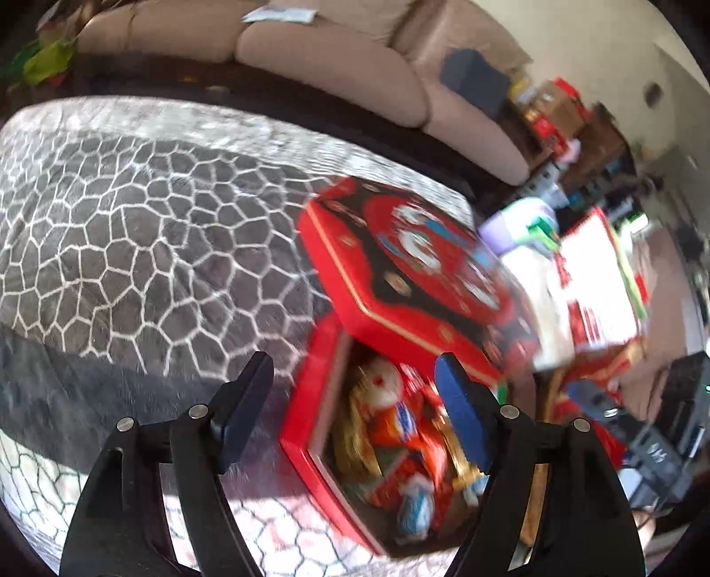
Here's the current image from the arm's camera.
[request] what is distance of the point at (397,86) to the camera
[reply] 68.0 cm.
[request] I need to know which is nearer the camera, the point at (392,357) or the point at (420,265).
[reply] The point at (392,357).
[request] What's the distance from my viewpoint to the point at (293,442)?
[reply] 15.5 cm.
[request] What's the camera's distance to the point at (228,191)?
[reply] 24.1 cm.
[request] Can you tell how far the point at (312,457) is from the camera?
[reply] 13.5 cm.
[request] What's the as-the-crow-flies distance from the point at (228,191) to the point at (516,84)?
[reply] 187.7 cm.
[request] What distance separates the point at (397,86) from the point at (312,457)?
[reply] 92.0 cm.
